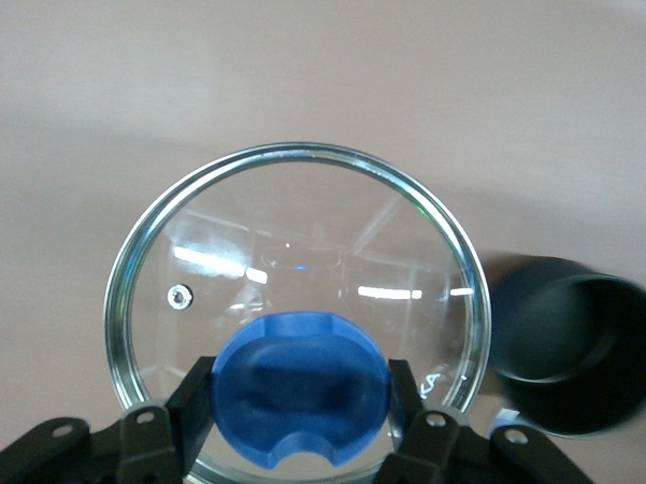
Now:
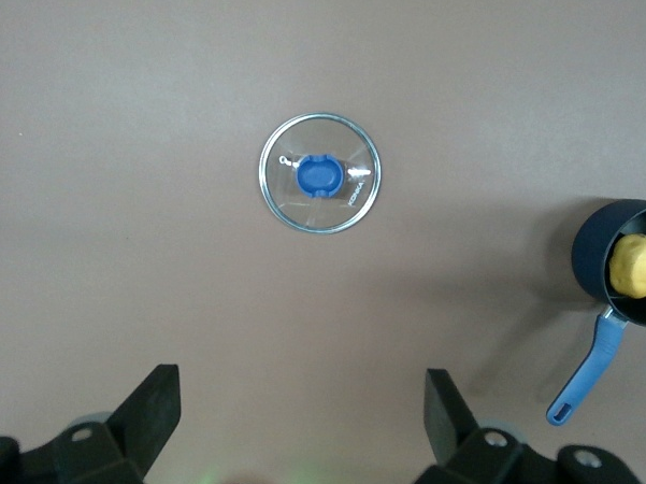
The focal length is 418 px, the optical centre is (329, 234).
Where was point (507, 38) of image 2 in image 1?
[391, 34]
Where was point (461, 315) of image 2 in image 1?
hidden
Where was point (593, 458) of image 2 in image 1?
on the gripper
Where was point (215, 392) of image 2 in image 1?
hidden
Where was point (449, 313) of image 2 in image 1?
hidden
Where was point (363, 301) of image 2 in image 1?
hidden
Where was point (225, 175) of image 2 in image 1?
[22, 201]
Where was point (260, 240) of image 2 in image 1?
[72, 285]
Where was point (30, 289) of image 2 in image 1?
out of view
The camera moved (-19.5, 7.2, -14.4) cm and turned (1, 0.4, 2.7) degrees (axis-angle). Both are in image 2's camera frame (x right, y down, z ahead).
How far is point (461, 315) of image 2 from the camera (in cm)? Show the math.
Match in image 1: hidden, so can't triangulate
Depth by eye ~ 63.7 cm
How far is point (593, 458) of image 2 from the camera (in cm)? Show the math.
Match in image 1: it moves with the camera, so can't triangulate
Depth by eye ~ 9.5 cm
